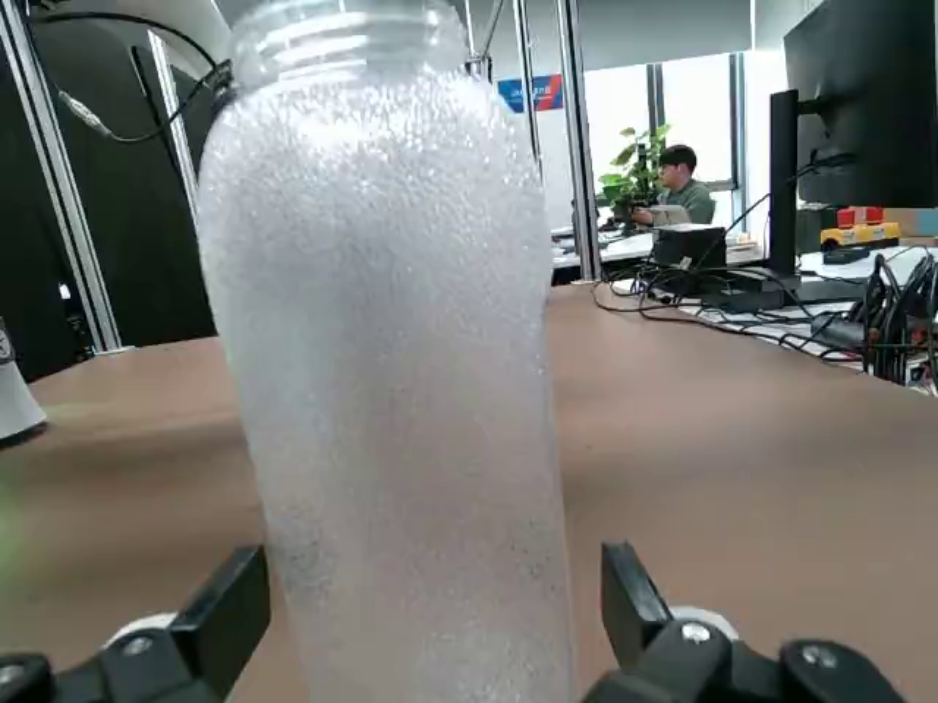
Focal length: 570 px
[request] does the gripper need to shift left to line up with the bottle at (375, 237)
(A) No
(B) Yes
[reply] B
